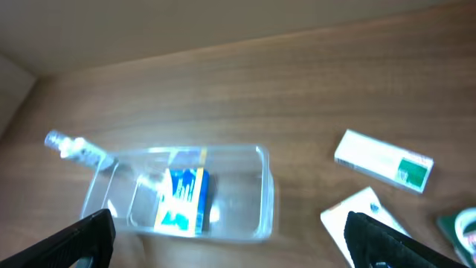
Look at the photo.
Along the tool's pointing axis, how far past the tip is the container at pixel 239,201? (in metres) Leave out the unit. 0.263
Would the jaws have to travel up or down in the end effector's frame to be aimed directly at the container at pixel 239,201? down
